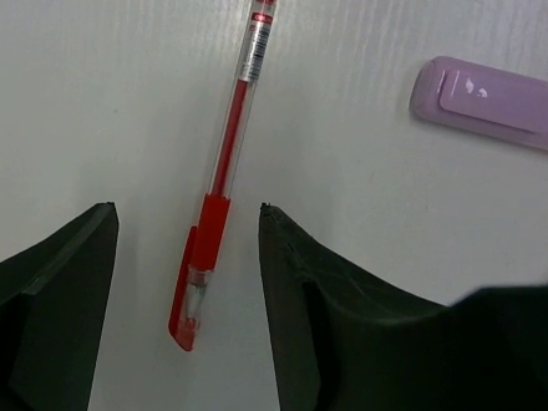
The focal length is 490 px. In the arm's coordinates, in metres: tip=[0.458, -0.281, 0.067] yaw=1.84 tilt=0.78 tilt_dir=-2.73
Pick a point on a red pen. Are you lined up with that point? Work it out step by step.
Red pen: pixel (224, 152)
Spot straight below the gripper: (203, 192)
Gap right in the picture ≈ 0.010 m
Gap up in the picture ≈ 0.016 m
Picture right, in the arm's axes = (cos(yaw), sin(yaw)) = (cos(1.84), sin(1.84)) = (-0.266, 0.964)
Picture up, in the arm's axes = (-sin(yaw), cos(yaw)) = (-0.964, -0.266)
Move = gap right × picture right + gap up × picture up = 0.010 × (-0.266, 0.964) + 0.016 × (-0.964, -0.266) = (-0.018, 0.005) m
Target = tip + move = (0.458, -0.281) + (-0.018, 0.005) = (0.440, -0.276) m
Length of the move = √((-0.018)² + 0.005²) = 0.019 m
Lined up (within 0.02 m)? 0.019 < 0.02, so yes
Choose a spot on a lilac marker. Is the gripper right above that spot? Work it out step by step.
Lilac marker: pixel (505, 100)
Spot straight below the gripper: (203, 192)
Gap right in the picture ≈ 0.109 m
Gap up in the picture ≈ 0.036 m
Picture right, in the arm's axes = (cos(yaw), sin(yaw)) = (cos(1.84), sin(1.84)) = (-0.266, 0.964)
Picture up, in the arm's axes = (-sin(yaw), cos(yaw)) = (-0.964, -0.266)
Move = gap right × picture right + gap up × picture up = 0.109 × (-0.266, 0.964) + 0.036 × (-0.964, -0.266) = (-0.064, 0.096) m
Target = tip + move = (0.458, -0.281) + (-0.064, 0.096) = (0.394, -0.185) m
Length of the move = √((-0.064)² + 0.096²) = 0.115 m
Lined up (within 0.02 m)? 0.115 ≥ 0.02, so no
